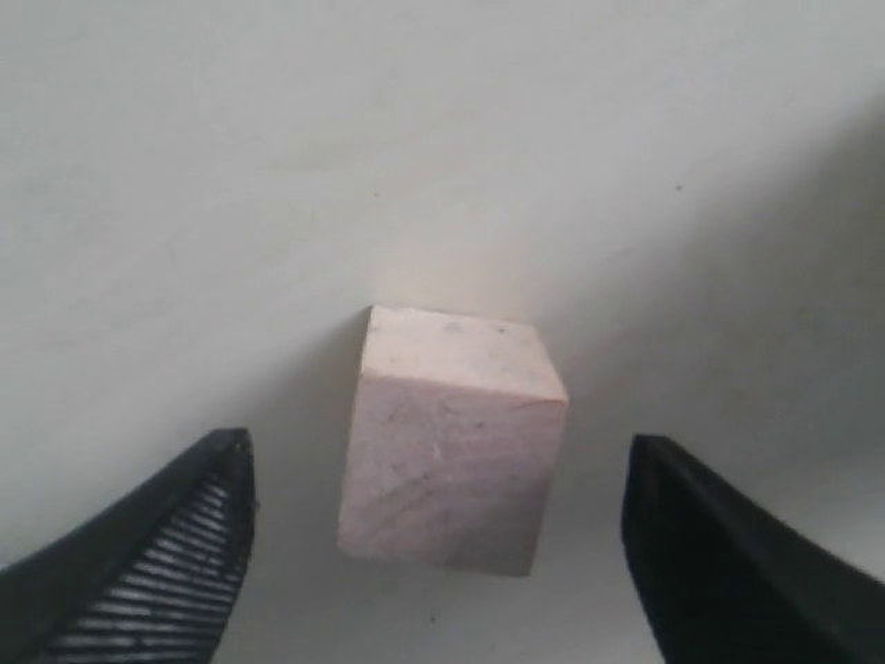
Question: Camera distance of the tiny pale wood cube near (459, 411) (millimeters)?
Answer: 117 millimeters.

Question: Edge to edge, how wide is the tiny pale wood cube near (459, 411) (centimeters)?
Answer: 3.6 centimeters.

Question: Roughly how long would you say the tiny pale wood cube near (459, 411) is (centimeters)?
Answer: 5.1 centimeters.

